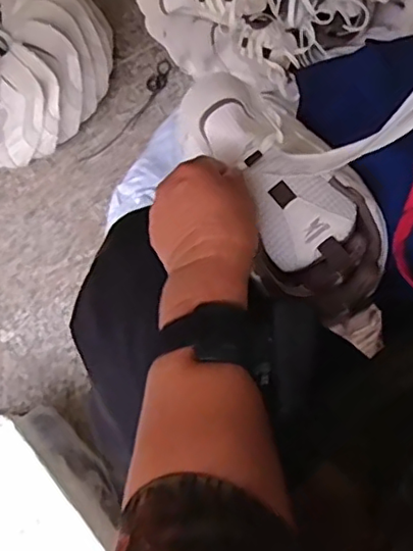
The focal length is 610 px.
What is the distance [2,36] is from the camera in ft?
3.262

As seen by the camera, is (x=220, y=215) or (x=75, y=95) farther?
(x=75, y=95)

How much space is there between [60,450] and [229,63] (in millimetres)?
587

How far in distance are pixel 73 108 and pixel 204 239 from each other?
0.648 meters

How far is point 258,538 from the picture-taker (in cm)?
29.1

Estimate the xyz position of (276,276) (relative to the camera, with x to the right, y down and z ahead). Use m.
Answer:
(0.056, 0.000, 0.484)

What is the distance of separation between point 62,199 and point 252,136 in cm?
59.9

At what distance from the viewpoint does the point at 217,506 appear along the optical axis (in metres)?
0.296

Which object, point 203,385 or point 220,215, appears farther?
point 220,215

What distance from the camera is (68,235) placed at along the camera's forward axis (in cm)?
98.4

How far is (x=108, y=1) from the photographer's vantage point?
44.23 inches

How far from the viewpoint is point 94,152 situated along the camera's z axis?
103.8cm

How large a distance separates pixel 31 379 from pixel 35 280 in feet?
0.490

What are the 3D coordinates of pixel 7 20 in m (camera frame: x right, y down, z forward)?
(-0.319, -0.412, 0.997)

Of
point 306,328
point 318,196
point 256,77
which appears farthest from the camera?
point 256,77

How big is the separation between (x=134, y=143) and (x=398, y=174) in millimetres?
643

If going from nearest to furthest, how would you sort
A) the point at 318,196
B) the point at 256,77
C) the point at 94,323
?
the point at 318,196 < the point at 94,323 < the point at 256,77

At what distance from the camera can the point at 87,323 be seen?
1.746 feet

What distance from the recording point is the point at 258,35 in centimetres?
91.9

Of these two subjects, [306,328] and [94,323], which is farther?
[94,323]

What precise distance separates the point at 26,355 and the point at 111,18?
0.612 meters

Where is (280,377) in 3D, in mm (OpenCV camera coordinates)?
(45, 60, 373)

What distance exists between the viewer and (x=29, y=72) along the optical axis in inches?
35.10
